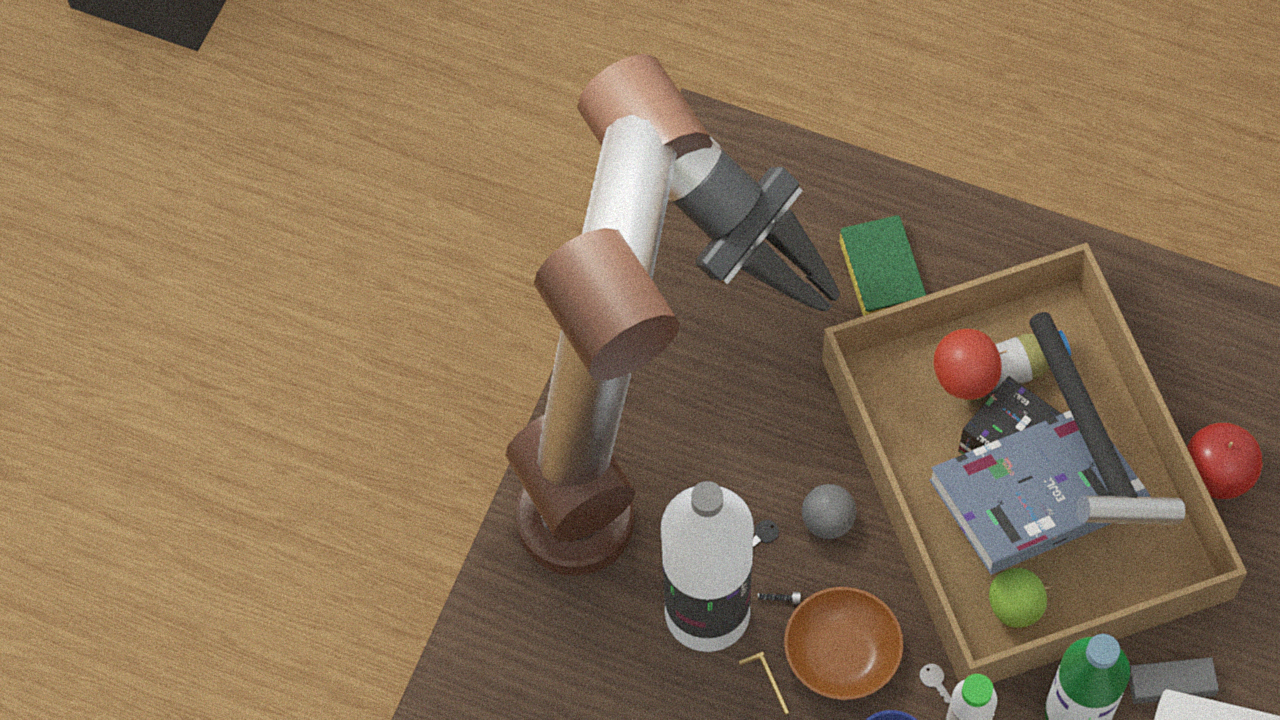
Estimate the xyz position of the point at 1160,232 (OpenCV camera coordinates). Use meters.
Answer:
(0.784, -0.192, 3.924)

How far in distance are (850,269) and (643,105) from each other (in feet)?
1.481

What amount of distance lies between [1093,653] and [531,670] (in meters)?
0.581

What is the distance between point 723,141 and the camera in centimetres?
293.5

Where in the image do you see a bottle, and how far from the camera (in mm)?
(1089, 680), 2488 mm

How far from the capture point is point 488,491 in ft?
12.367

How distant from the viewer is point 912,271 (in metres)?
2.827

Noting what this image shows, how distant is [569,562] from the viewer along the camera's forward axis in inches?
105.74

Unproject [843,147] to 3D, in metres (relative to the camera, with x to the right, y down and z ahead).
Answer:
(0.229, -0.239, 2.928)

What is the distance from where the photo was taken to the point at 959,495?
2.646m

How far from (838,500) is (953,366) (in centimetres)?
18.2

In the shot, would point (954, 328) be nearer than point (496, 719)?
No

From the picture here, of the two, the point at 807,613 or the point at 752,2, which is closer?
the point at 807,613

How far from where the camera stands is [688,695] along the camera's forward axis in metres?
2.657

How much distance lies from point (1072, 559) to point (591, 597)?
501 millimetres

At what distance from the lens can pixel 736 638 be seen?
2.674m

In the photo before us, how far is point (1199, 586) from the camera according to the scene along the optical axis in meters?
2.614

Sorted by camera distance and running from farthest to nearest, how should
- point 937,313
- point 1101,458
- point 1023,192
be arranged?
1. point 1023,192
2. point 937,313
3. point 1101,458
